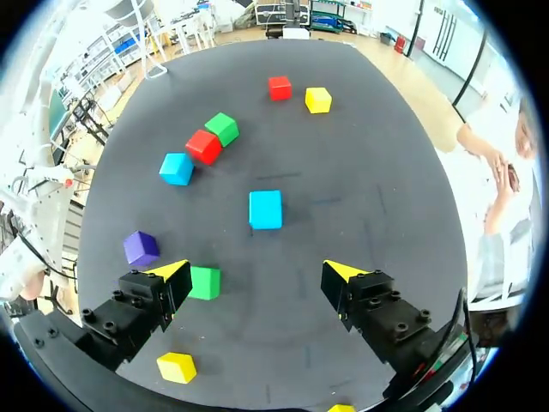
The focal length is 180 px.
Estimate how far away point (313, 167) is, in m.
0.214
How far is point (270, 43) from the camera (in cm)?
37.7
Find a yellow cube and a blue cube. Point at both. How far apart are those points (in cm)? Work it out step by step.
Yellow cube: at (317, 96), depth ≈ 22.5 cm
Blue cube: at (266, 203), depth ≈ 17.0 cm
Offset across the image ≈ 17.2 cm
Depth offset = 22.5 - 17.0 = 5.5 cm
Straight-line distance = sqrt(offset across the image^2 + depth offset^2) = sqrt(17.2^2 + 5.5^2) = 18.1 cm
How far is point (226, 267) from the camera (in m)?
0.177
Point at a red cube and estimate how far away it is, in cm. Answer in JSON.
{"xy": [204, 148], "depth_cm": 20.3}
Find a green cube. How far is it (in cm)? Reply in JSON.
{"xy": [221, 124], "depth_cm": 21.5}
